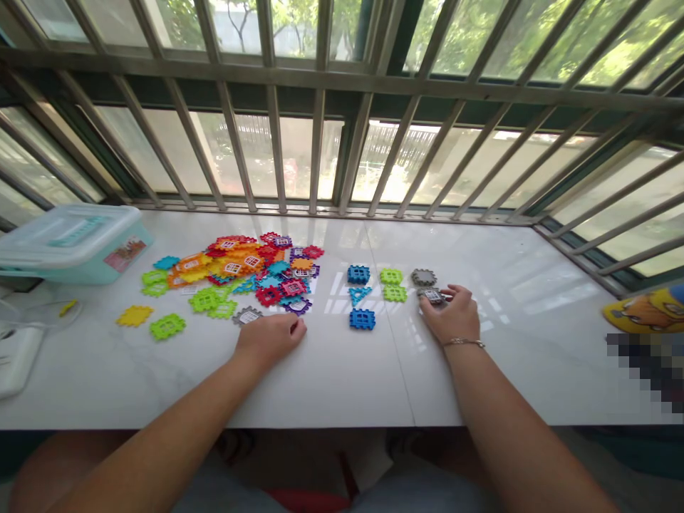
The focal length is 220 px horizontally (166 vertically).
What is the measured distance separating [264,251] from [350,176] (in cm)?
36.6

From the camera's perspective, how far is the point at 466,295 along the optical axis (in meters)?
0.466

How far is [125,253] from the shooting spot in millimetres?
477

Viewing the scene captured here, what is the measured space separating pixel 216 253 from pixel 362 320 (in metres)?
0.416

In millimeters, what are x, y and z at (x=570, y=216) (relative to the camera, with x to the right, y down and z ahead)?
(788, -183, 853)

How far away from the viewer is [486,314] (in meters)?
1.073

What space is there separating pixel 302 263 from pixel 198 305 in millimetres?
257

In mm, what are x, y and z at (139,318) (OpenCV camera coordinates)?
(-410, 166, 405)

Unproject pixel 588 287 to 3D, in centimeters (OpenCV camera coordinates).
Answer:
(70.9, 11.9, 71.0)

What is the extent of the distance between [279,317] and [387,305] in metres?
0.248

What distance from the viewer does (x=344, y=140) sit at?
602mm

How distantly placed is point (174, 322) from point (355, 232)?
27.23 inches

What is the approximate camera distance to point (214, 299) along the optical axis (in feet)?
1.474

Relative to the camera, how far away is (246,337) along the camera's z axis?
361mm

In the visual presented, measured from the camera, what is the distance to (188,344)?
0.384m

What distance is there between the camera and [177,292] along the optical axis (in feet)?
1.512

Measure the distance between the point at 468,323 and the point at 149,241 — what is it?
80.6cm

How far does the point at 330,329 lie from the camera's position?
0.446 metres
